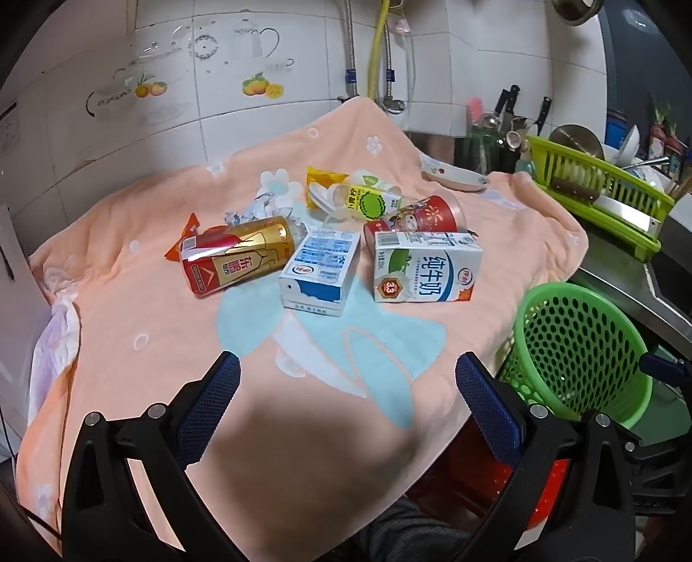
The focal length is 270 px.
If something struck the peach towel at (130, 303) on its left as seen in the photo, would the peach towel at (130, 303) move toward the edge or the middle of the frame? Answer: The middle
If I flick the peach towel at (130, 303) sideways toward whichever left-or-right border of the image is farthest, does it go right or left? Answer: Right
